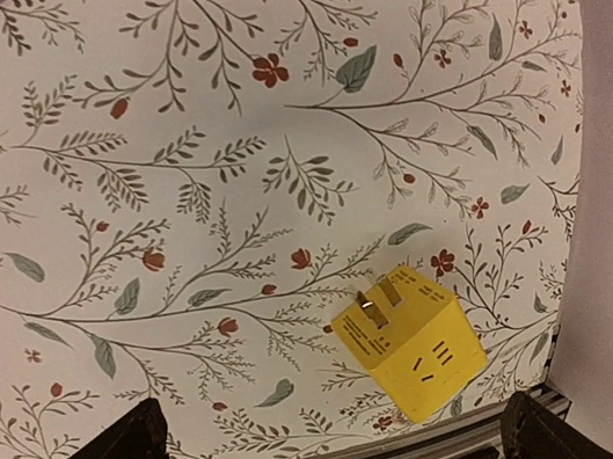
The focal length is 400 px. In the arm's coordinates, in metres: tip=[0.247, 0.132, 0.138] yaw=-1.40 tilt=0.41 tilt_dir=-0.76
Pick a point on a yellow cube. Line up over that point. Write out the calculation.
Yellow cube: at (409, 344)
Spot straight below the gripper: (253, 276)
Error right in the image ≈ 0.065 m
Error up in the image ≈ -0.027 m
Image right, in the arm's axes = (cos(yaw), sin(yaw)) = (cos(-1.40), sin(-1.40)) = (0.170, -0.985)
Image up, in the arm's axes = (-sin(yaw), cos(yaw)) = (0.985, 0.170)
Move = error right × image right + error up × image up = 0.065 × (0.170, -0.985) + (-0.027) × (0.985, 0.170) = (-0.016, -0.069) m
New position = tip + move = (0.247, 0.132) + (-0.016, -0.069) = (0.231, 0.063) m
Length of the move = √((-0.016)² + (-0.069)²) = 0.071 m
Already lined up (within 0.02 m)? 0.071 ≥ 0.02, so no
